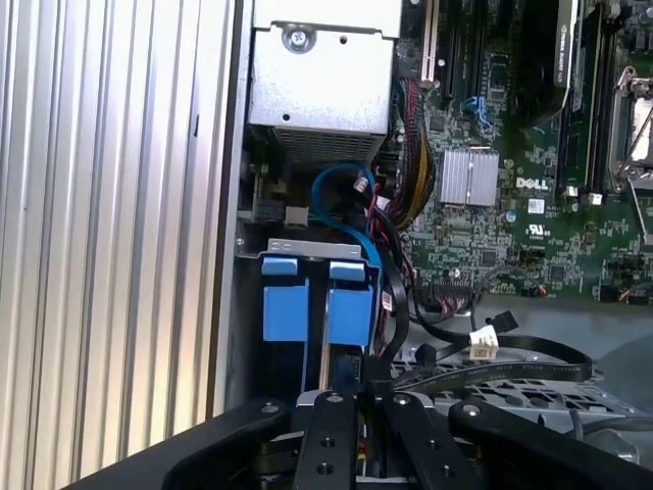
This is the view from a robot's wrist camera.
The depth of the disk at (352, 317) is 19.2cm.
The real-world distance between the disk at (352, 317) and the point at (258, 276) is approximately 5.3cm.
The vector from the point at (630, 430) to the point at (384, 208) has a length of 18.7cm.
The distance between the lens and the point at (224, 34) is 34.5cm.
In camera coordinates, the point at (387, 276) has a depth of 23.4cm.
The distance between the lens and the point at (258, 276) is 20.8cm.
